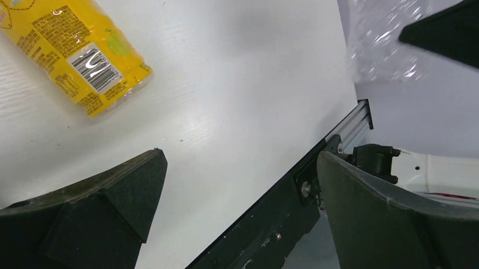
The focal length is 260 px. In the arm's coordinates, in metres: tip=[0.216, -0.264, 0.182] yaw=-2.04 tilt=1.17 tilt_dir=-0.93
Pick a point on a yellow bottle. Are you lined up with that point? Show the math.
Yellow bottle: at (72, 50)
Spot straight below the gripper: (123, 151)
Error right in the image ~ -0.063 m
Error up in the image ~ 0.073 m
Image right, in the arm's axes = (cos(yaw), sin(yaw)) = (cos(-2.04), sin(-2.04)) = (-0.452, -0.892)
Image up, in the arm's axes = (-sin(yaw), cos(yaw)) = (0.892, -0.452)
Move = error right * image right + error up * image up = -0.063 * (-0.452, -0.892) + 0.073 * (0.892, -0.452) = (0.094, 0.023) m
Goal = tip + move = (0.216, -0.264) + (0.094, 0.023) = (0.310, -0.241) m
Distance to move = sqrt(0.094**2 + 0.023**2) = 0.097 m
Lined up (within 0.02 m)? 0.097 >= 0.02, so no
